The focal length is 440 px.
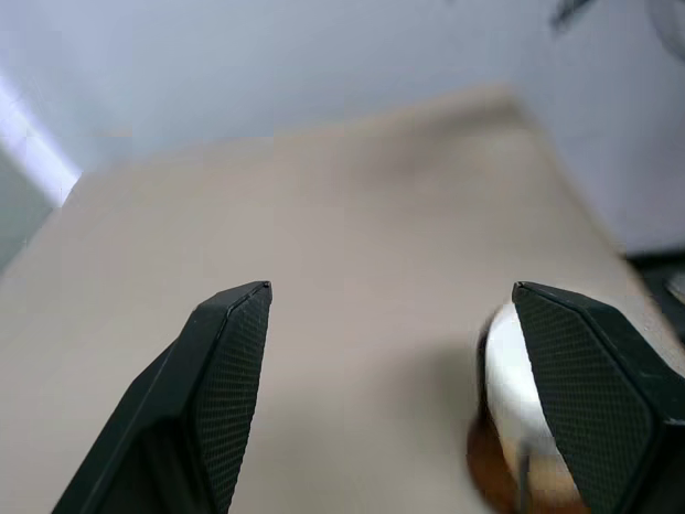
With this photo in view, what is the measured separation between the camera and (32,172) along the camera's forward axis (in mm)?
828

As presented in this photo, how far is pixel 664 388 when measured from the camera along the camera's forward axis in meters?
0.06

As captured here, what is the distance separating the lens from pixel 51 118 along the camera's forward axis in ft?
2.69

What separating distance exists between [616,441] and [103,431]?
7.4cm

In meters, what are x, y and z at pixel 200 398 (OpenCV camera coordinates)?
(-0.020, 0.020, 0.061)

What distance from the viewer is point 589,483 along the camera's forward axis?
72mm

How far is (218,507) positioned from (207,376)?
0.073 feet

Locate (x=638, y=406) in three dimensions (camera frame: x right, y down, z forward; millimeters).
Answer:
(42, 21, 60)

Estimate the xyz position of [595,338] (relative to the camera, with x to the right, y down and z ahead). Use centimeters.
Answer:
(4.1, 1.3, 7.0)

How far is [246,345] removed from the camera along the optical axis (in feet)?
0.27

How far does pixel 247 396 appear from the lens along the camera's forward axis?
3.28 inches

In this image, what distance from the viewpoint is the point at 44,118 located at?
0.82 m

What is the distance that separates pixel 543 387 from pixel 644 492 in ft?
0.10

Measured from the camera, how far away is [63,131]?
836 mm

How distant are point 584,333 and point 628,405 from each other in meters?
0.01

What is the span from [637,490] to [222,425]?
6.2 cm

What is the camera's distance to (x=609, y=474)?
0.07 m
